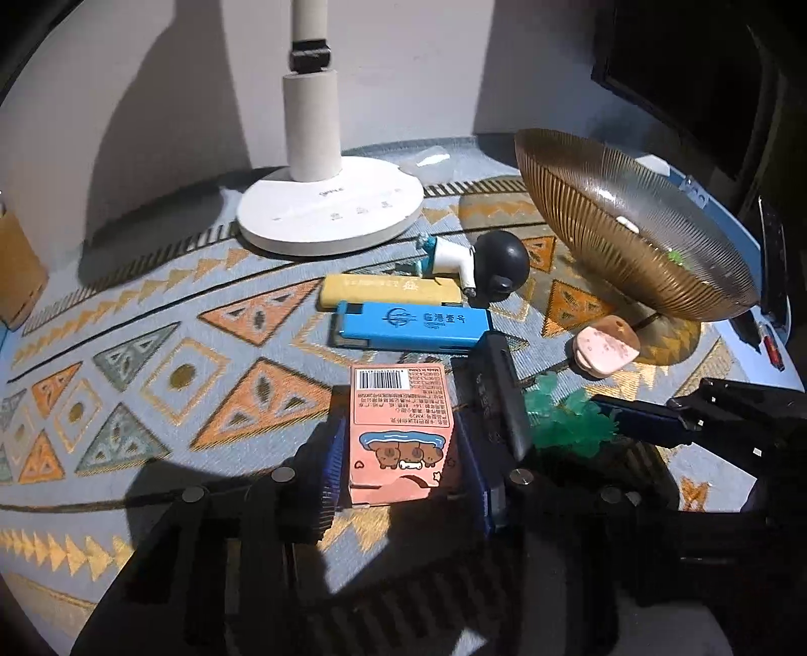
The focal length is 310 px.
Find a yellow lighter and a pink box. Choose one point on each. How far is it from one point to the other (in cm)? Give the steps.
Yellow lighter: pixel (390, 290), depth: about 16.8 cm
Pink box: pixel (401, 435), depth: about 10.8 cm
Gap in the image plane: about 6.1 cm
Depth gap = 16.8 - 10.8 = 6.0 cm
Distance = sqrt(gap in the image plane^2 + depth gap^2) = sqrt(6.1^2 + 6.0^2) = 8.6 cm
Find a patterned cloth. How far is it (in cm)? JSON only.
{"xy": [151, 353], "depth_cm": 14.6}
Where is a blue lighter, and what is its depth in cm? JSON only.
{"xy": [410, 325], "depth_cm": 15.3}
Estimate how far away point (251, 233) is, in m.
0.193
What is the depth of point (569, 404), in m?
0.131
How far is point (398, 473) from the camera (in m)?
0.101
